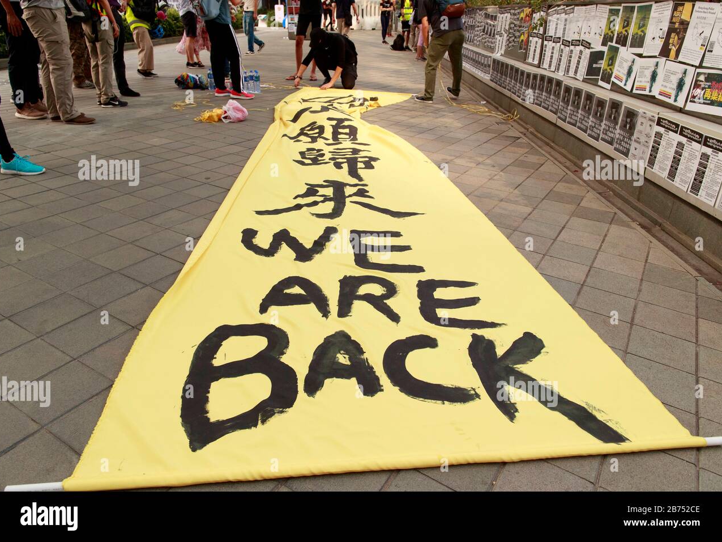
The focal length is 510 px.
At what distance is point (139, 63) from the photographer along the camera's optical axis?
9.27 meters

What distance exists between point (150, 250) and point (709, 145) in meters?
3.41

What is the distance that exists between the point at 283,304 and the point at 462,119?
202 inches

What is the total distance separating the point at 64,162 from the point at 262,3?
94.9ft

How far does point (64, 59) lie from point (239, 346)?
4428mm

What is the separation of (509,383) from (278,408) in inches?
34.8

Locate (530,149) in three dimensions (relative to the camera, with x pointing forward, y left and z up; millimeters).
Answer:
(5535, -1844, 1323)

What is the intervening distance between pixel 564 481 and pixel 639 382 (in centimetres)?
66

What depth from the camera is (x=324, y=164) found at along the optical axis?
4.51m

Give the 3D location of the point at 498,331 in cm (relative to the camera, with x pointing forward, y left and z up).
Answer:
(229, -62, -27)

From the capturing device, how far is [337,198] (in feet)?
12.3

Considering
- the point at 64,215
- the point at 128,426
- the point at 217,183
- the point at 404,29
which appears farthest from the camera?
the point at 404,29

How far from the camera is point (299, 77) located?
8.15m

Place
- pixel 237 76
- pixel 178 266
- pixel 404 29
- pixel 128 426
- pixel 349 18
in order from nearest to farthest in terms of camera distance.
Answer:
1. pixel 128 426
2. pixel 178 266
3. pixel 237 76
4. pixel 349 18
5. pixel 404 29

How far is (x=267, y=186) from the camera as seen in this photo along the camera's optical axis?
13.2 feet

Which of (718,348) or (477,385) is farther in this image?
(718,348)

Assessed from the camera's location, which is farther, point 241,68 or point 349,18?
point 349,18

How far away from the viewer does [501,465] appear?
1662 millimetres

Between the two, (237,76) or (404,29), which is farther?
(404,29)

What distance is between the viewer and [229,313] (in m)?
2.36

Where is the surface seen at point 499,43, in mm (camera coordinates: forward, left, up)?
(7645, -2078, 3413)

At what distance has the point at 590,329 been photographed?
238 cm

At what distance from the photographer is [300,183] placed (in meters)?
4.04
